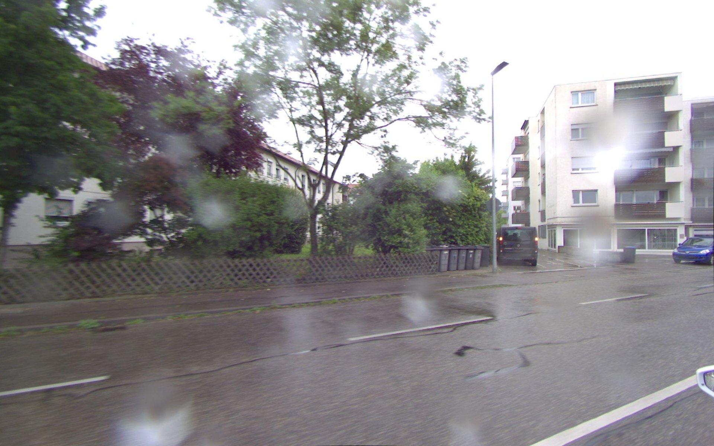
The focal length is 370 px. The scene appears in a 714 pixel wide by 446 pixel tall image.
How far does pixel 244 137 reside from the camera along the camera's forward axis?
48.1 feet

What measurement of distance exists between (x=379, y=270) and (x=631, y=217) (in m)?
28.6

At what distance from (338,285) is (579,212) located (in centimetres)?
2862

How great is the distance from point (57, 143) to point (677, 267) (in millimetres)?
22903

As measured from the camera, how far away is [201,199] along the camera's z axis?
967 centimetres

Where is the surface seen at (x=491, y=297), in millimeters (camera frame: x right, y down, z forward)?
(3162, 1670, 8798)

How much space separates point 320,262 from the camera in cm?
1108

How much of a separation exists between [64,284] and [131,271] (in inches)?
50.9

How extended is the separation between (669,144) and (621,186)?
14.5ft

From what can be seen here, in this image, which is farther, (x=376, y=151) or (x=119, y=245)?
(x=376, y=151)

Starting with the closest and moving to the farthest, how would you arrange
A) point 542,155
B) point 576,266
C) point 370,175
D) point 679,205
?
point 370,175, point 576,266, point 679,205, point 542,155

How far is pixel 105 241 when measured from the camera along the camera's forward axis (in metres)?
8.77

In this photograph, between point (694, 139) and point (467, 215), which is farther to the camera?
point (694, 139)

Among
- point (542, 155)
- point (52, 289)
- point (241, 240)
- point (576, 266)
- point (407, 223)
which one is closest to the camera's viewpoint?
point (52, 289)

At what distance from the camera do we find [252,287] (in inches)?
391

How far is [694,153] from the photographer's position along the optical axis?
3567 centimetres

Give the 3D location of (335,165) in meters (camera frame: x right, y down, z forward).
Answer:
(-0.79, -1.93, 12.17)

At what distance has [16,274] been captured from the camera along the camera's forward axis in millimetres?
7752

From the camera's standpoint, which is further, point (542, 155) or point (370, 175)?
point (542, 155)

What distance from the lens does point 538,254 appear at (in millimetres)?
18169

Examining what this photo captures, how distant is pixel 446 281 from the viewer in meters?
11.2

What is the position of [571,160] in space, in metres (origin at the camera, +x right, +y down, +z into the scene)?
(18.36, -5.48, 31.80)

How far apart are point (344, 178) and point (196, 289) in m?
7.98
